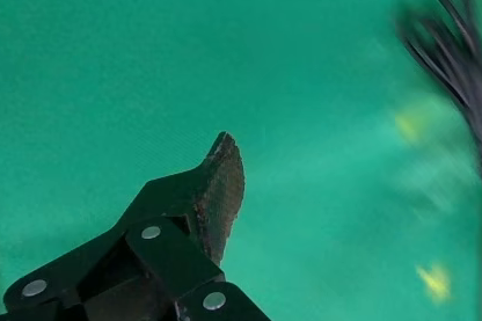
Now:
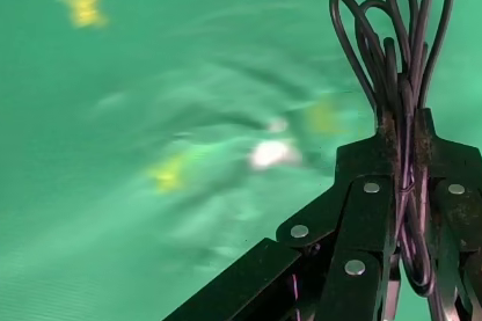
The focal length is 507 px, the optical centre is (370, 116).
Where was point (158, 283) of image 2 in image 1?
[379, 218]
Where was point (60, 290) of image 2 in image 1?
[300, 207]
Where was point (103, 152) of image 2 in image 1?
[357, 91]
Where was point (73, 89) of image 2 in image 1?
[343, 32]
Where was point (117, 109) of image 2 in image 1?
[375, 55]
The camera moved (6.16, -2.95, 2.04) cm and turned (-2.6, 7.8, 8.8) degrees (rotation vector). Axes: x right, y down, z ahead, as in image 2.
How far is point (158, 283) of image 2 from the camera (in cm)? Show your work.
Same point in image 1: (379, 218)
Lens distortion: small
Without the rotation = (379, 218) rotated by (2.6, -7.8, -8.8) degrees = (324, 197)
Parallax in x = 324 - 158 = 166 px
Pixels from centre = 324 - 370 = -46 px
Depth = (focal length · move right - pixels from centre · move ahead) / parallax = (507 · 6.16 - (-46) · 2.04) / 166 = (3123.12 - (-93.84)) / 166 = 3216.96 / 166 = 19.4 cm
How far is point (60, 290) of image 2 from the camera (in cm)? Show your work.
Same point in image 1: (300, 207)
Lens distortion: small
Without the rotation = (300, 207) rotated by (2.6, -7.8, -8.8) degrees = (242, 201)
Parallax in x = 242 - 60 = 182 px
Pixels from centre = 242 - 370 = -128 px
Depth = (focal length · move right - pixels from centre · move ahead) / parallax = (507 · 6.16 - (-128) · 2.04) / 182 = (3123.12 - (-261.12)) / 182 = 3384.24 / 182 = 18.6 cm
